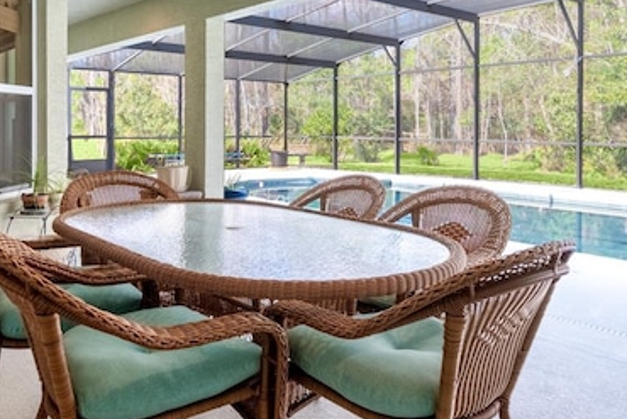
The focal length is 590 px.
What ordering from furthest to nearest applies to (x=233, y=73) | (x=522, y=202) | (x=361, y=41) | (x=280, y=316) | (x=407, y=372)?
(x=233, y=73), (x=361, y=41), (x=522, y=202), (x=280, y=316), (x=407, y=372)

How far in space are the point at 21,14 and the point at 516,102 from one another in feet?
34.8

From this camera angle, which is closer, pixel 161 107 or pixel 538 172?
pixel 538 172

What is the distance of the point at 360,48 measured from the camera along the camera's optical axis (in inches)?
466

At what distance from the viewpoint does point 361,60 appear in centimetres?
1402

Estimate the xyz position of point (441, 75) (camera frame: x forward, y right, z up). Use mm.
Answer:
(13873, 3063, 3216)

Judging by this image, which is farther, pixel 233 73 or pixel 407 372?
pixel 233 73

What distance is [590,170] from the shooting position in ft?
37.2

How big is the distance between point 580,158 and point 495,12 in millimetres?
2580

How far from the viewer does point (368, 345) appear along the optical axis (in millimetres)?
1765

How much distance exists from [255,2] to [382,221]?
3.07 m

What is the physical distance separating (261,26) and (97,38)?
2.26 m

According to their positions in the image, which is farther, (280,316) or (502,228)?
(502,228)

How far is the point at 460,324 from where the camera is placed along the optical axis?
1.42 metres

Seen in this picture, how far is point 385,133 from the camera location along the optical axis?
46.7ft

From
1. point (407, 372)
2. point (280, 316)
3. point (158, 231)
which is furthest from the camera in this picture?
point (158, 231)

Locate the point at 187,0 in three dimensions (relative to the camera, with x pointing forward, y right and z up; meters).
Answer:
(5.74, -1.27, 2.10)

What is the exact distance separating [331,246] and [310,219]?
563 millimetres

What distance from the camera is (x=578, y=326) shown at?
136 inches

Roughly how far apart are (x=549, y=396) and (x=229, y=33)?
8.15 meters

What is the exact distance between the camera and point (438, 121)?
14.0 meters

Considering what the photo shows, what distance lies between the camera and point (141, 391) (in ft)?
4.87

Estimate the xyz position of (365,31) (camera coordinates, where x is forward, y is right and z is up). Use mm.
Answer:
(10027, 904, 3112)
